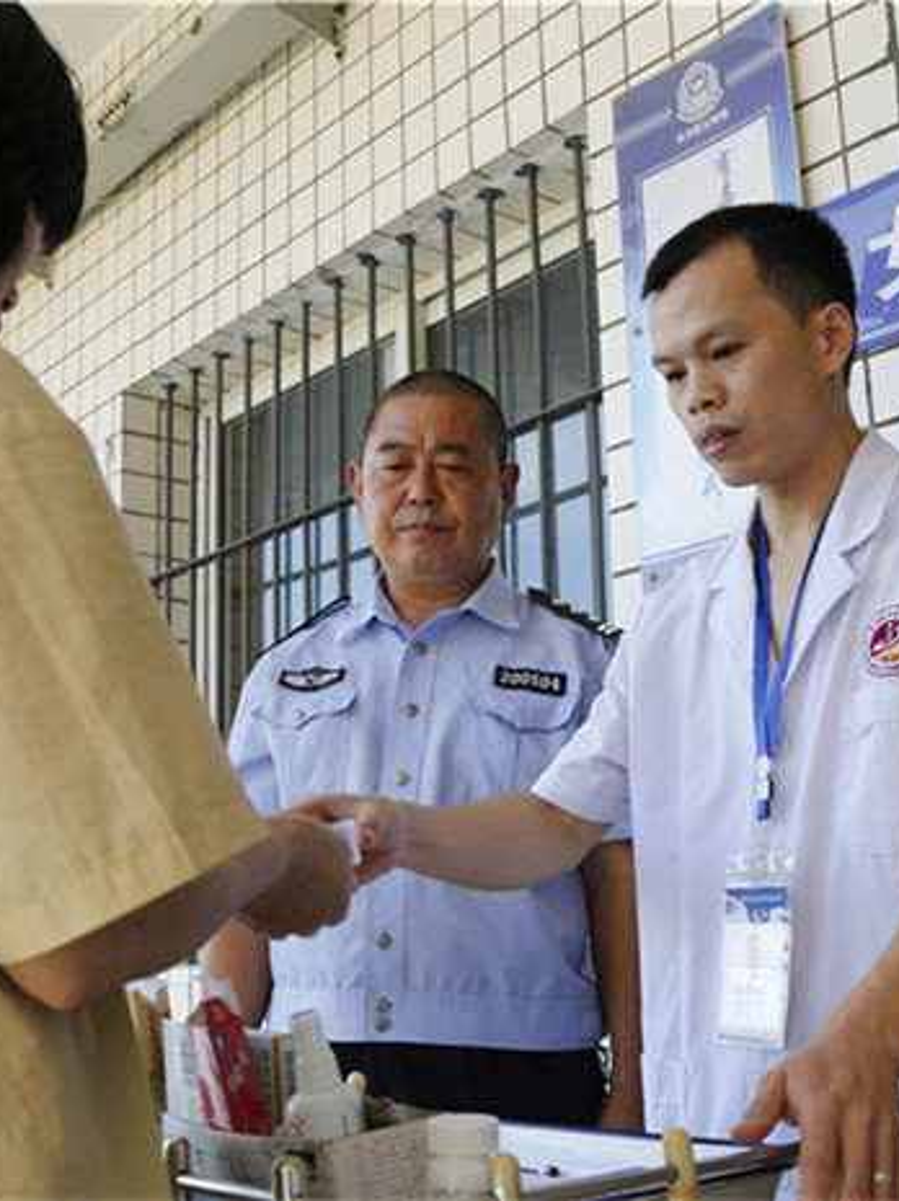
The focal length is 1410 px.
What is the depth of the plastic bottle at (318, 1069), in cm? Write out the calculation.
Opposite edges: (313, 1010), (313, 1144)
Physical size ≈ 9.9 cm
Size in the image = 1144 - 1010 = 134 px
Depth = focal length × physical size / size in the image = 1410 × 9.9 / 134 = 104.2 cm
